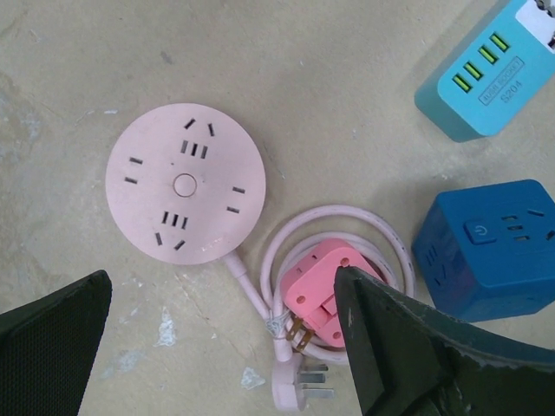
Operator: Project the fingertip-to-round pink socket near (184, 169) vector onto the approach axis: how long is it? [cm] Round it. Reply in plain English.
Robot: 9 centimeters in the pointing direction.
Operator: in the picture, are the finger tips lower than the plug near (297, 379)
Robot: No.
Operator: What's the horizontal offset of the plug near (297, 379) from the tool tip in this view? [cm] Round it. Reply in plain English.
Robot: About 4 centimeters right, I think.
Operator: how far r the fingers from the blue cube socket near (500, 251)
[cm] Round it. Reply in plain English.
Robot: 14 centimeters, roughly.
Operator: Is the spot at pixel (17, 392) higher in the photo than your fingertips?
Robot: No.
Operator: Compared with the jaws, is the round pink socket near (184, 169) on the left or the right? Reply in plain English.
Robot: I'd say left.
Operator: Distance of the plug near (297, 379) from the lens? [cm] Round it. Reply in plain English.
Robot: It's about 24 centimeters away.
